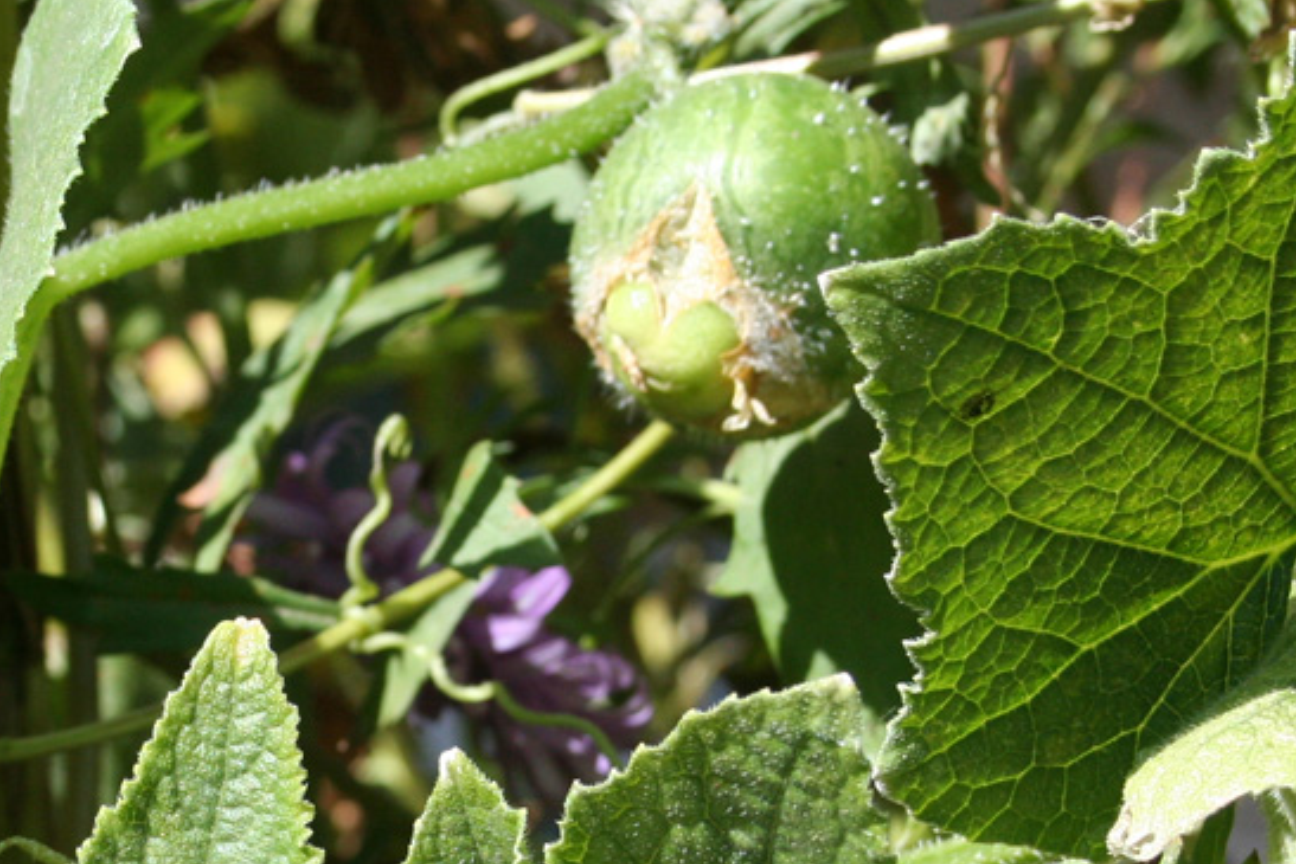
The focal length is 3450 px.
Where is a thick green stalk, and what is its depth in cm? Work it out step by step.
Location: (354, 195)
Edges: (41, 294), (645, 98)
Apparent span = √((645 - 41)² + (294 - 98)²) = 635 px
True span ≈ 7.0 cm
Depth = focal length · true span / apparent span = 3450 · 7.0 / 635 = 38.0 cm
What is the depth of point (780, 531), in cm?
41.6
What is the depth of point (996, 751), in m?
0.32
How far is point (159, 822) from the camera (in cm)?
31.4
